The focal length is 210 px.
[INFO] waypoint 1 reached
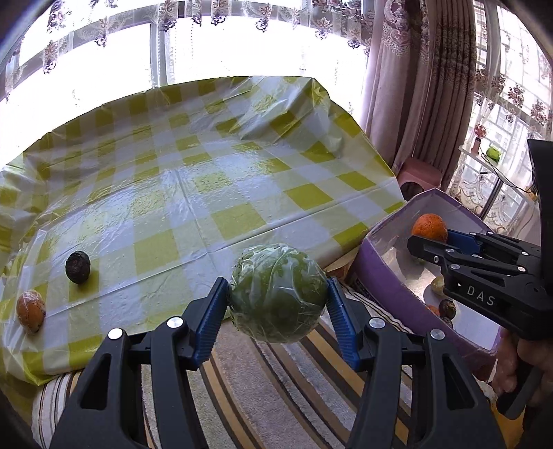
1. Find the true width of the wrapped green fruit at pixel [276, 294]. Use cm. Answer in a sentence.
The real width of the wrapped green fruit at pixel [276, 294] is roughly 4.9 cm.
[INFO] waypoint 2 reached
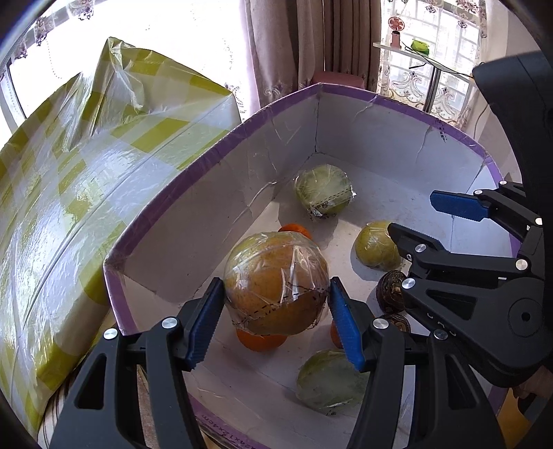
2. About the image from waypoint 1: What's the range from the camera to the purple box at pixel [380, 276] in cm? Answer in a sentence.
Measured from the camera, the purple box at pixel [380, 276] is 22.2 cm away.
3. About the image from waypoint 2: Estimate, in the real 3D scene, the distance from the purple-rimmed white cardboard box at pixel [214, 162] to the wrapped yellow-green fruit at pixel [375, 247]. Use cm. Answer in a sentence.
The real-world distance between the purple-rimmed white cardboard box at pixel [214, 162] and the wrapped yellow-green fruit at pixel [375, 247] is approximately 16.8 cm.
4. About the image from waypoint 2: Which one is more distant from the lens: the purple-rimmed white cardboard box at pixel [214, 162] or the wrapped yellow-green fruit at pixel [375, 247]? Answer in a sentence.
Between the purple-rimmed white cardboard box at pixel [214, 162] and the wrapped yellow-green fruit at pixel [375, 247], the one lying at greater depth is the wrapped yellow-green fruit.
